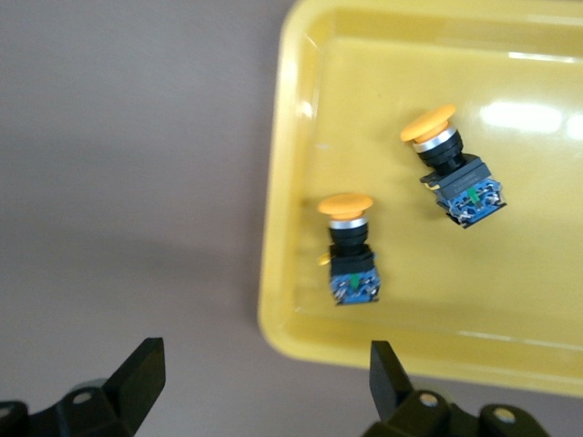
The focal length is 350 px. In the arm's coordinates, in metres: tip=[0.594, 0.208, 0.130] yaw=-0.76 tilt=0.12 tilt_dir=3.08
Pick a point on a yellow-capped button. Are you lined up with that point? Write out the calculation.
Yellow-capped button: pixel (432, 123)
Spot straight below the gripper: (293, 264)
Gap right in the image ≈ 0.094 m
Gap up in the image ≈ 0.106 m
Image right, in the arm's axes = (cos(yaw), sin(yaw)) = (cos(-0.76), sin(-0.76)) = (0.725, -0.689)
Image up, in the arm's axes = (-sin(yaw), cos(yaw)) = (0.689, 0.725)
Move = gap right × image right + gap up × image up = 0.094 × (0.725, -0.689) + 0.106 × (0.689, 0.725) = (0.141, 0.012) m
Goal = tip + move = (0.594, 0.208) + (0.141, 0.012) = (0.735, 0.220) m
Distance to move = √(0.141² + 0.012²) = 0.142 m
Lined up (within 0.02 m)? 0.142 ≥ 0.02, so no
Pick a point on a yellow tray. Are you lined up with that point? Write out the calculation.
Yellow tray: pixel (480, 305)
Spot straight below the gripper: (293, 264)
Gap right in the image ≈ 0.153 m
Gap up in the image ≈ -0.036 m
Image right, in the arm's axes = (cos(yaw), sin(yaw)) = (cos(-0.76), sin(-0.76)) = (0.725, -0.689)
Image up, in the arm's axes = (-sin(yaw), cos(yaw)) = (0.689, 0.725)
Move = gap right × image right + gap up × image up = 0.153 × (0.725, -0.689) + (-0.036) × (0.689, 0.725) = (0.086, -0.132) m
Goal = tip + move = (0.594, 0.208) + (0.086, -0.132) = (0.680, 0.076) m
Distance to move = √(0.086² + (-0.132)²) = 0.158 m
Lined up (within 0.02 m)? 0.158 ≥ 0.02, so no
